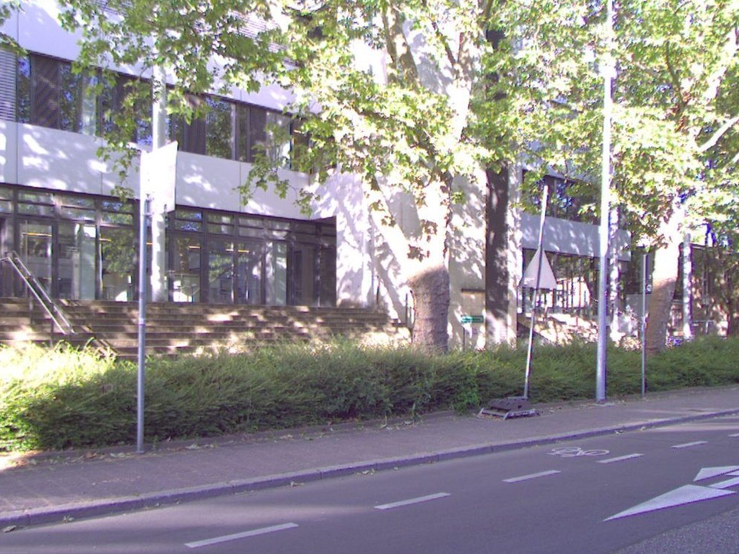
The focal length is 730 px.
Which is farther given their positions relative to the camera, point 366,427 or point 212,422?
point 366,427

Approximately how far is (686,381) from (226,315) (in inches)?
462

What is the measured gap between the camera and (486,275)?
26448 millimetres

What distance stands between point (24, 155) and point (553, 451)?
1693 cm

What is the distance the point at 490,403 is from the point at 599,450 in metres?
3.54

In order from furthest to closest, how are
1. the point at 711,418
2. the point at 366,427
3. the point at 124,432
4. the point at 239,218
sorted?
the point at 239,218, the point at 711,418, the point at 366,427, the point at 124,432

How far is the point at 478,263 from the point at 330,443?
17368 mm

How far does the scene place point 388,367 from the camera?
40.0 feet

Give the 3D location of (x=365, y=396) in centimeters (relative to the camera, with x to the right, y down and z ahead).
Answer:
(-7, 180, 1130)

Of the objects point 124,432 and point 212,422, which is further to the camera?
point 212,422

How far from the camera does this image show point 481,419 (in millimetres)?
12131

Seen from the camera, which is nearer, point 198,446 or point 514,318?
point 198,446

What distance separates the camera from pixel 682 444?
34.4ft

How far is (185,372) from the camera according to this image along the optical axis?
10.2 metres

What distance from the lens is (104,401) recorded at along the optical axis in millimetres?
8775

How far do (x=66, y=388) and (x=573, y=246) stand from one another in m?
33.9

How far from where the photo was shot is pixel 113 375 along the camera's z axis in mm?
8953

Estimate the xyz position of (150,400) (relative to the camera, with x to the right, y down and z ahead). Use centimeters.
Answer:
(-281, 152, 909)

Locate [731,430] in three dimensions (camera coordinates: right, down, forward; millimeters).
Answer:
(5804, 2393, 12171)

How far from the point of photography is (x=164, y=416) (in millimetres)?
9020

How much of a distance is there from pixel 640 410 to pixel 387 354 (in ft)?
17.7

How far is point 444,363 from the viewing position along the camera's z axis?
12.7 metres

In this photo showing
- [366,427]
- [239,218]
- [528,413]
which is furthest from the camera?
[239,218]
